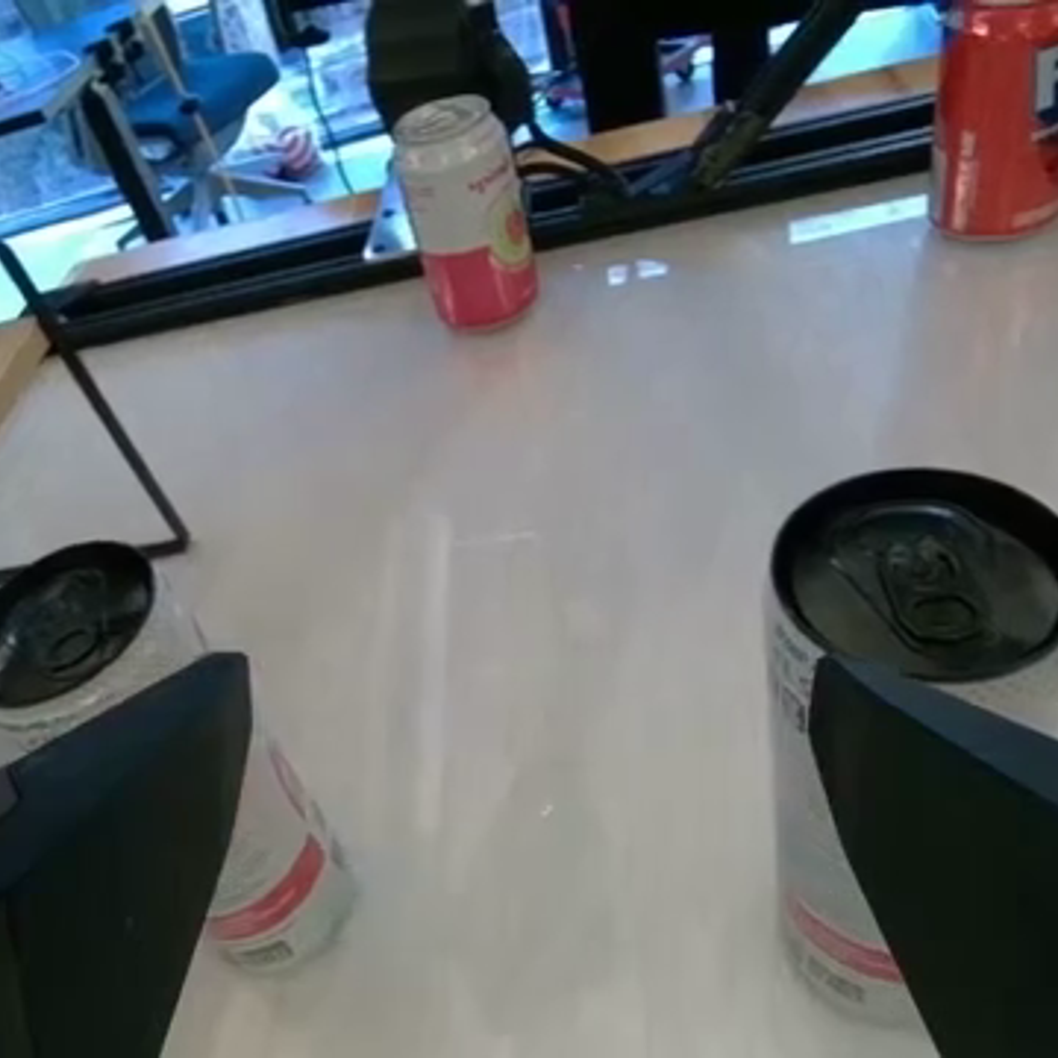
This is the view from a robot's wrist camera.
If a cord tied at the lens exactly reached the red-and-white canned beverage seen at (454, 163), would it be too short for the black-topped can seen at (930, 568)?
1. no
2. yes
1
Would pushing the red-and-white canned beverage seen at (454, 163) to the left, as seen from the camera, move it toward the black-topped can seen at (930, 568)?
1. yes
2. no
2
If they were matching objects, which would take up more pixels in this wrist-camera shot, the black-topped can seen at (930, 568) or the red-and-white canned beverage seen at (454, 163)?
1. the black-topped can
2. the red-and-white canned beverage
1
Knock the black-topped can seen at (930, 568) into the red-and-white canned beverage seen at (454, 163): which way does the red-and-white canned beverage seen at (454, 163) go on camera, right or left?
1. right
2. left
2
